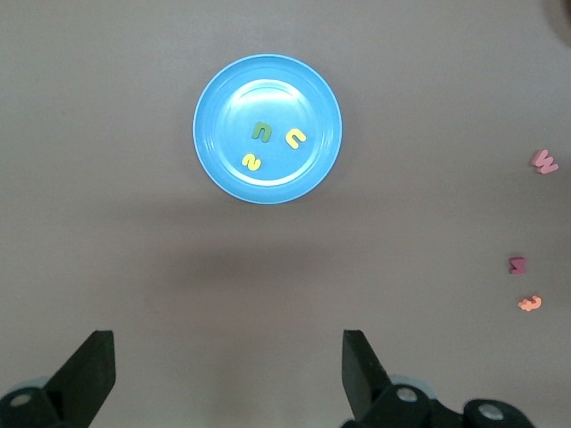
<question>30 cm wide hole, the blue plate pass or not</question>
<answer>Yes</answer>
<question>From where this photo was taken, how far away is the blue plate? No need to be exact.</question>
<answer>Approx. 53 cm</answer>
